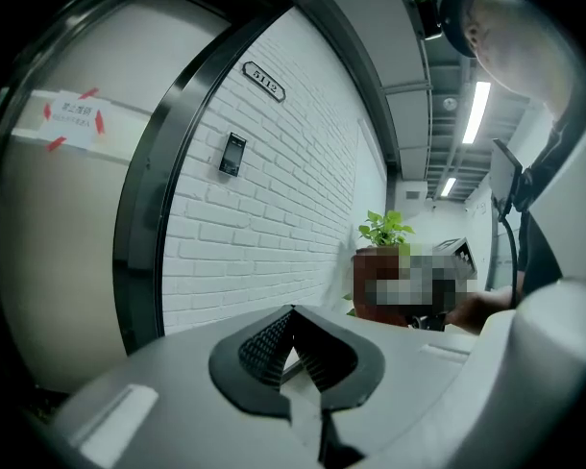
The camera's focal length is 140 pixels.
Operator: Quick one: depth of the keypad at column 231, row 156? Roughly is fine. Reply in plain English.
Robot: Looks like 457 mm.
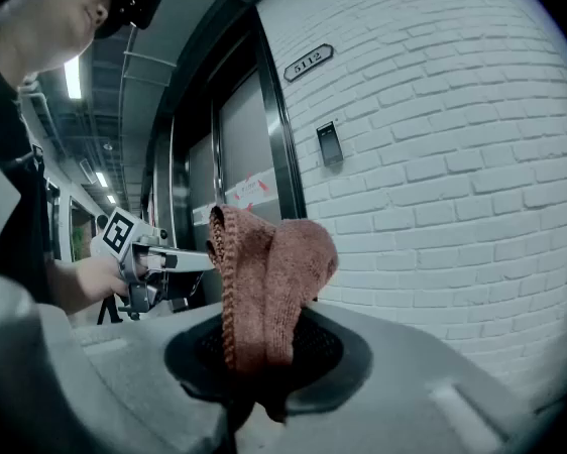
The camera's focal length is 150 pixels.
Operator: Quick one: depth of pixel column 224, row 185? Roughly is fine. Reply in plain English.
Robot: Looks like 1326 mm.
